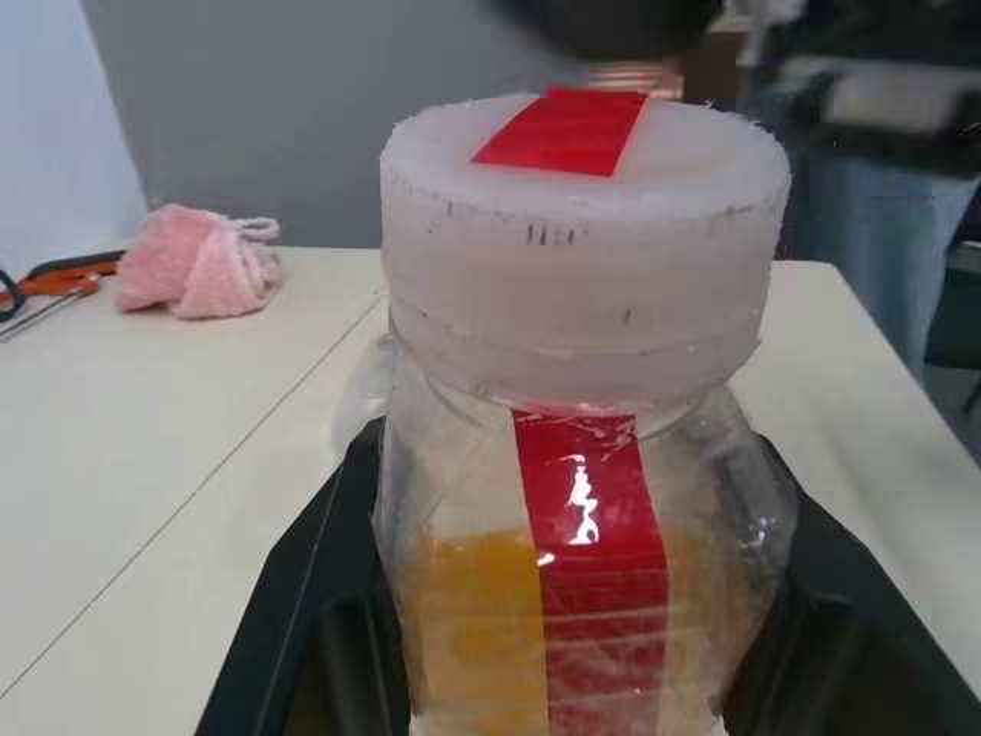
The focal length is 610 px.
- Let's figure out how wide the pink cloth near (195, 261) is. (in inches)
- 5.0in
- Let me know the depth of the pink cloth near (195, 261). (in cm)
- 49.9cm
